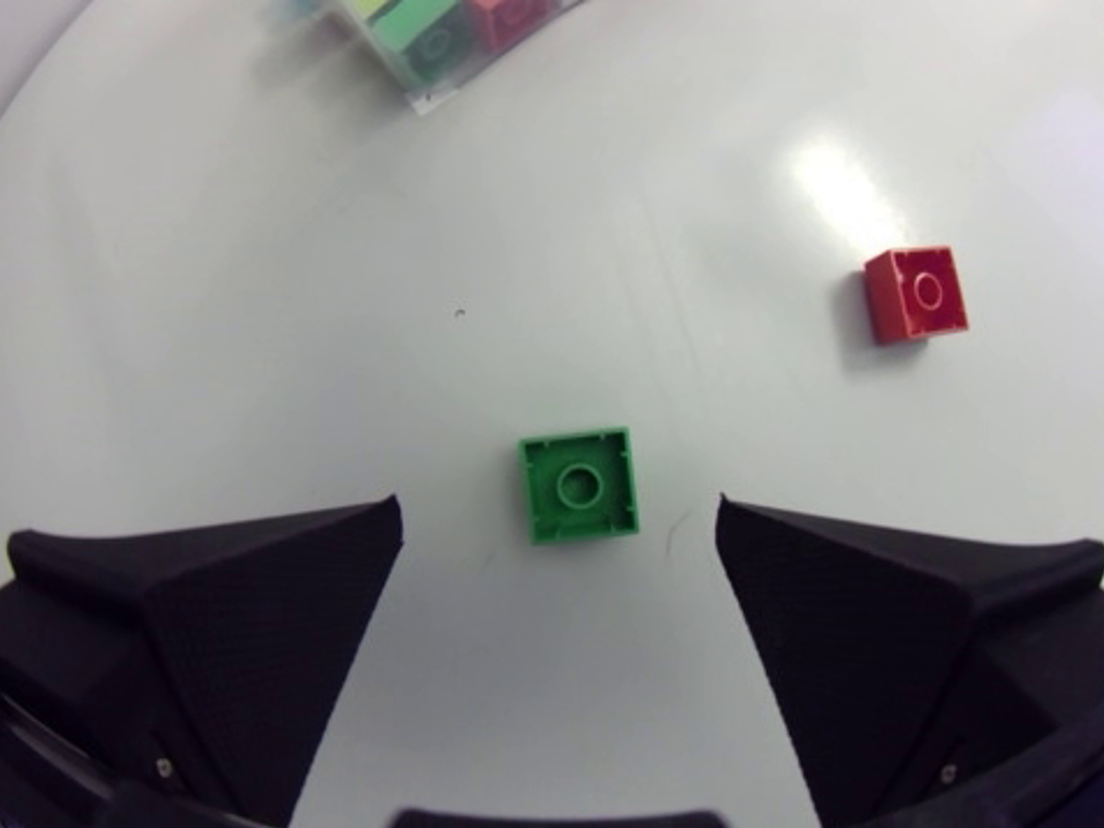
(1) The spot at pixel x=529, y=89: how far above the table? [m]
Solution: around 0.000 m
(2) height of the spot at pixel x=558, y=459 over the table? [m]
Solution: around 0.017 m
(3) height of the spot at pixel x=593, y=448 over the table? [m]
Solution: around 0.017 m
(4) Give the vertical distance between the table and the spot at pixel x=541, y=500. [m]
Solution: around 0.017 m
